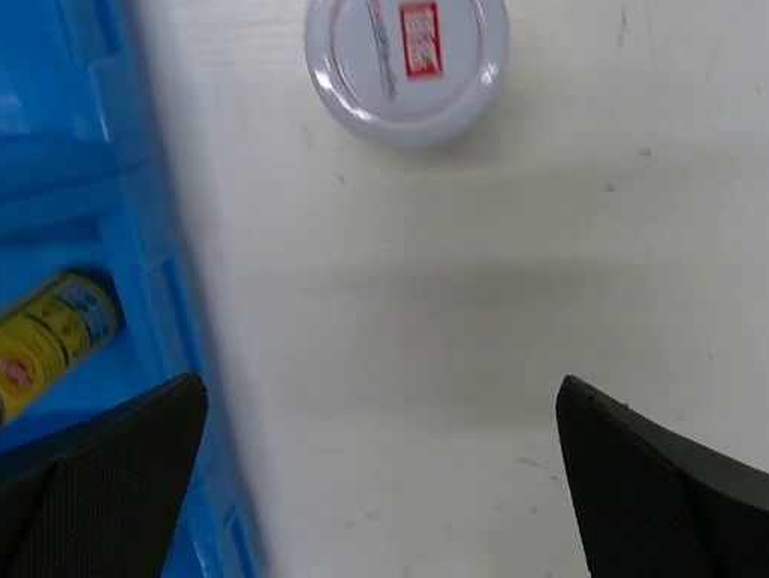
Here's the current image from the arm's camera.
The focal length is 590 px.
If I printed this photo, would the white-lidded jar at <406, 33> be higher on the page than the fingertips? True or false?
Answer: True.
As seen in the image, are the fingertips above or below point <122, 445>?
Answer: The fingertips appear above point <122, 445> in the image.
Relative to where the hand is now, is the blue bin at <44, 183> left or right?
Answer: The blue bin at <44, 183> is positioned to the gripper's left.
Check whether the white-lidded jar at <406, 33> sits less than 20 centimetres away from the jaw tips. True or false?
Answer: true
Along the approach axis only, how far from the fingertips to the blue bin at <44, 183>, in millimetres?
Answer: To be level with the blue bin at <44, 183>, the gripper must still advance 89 millimetres.
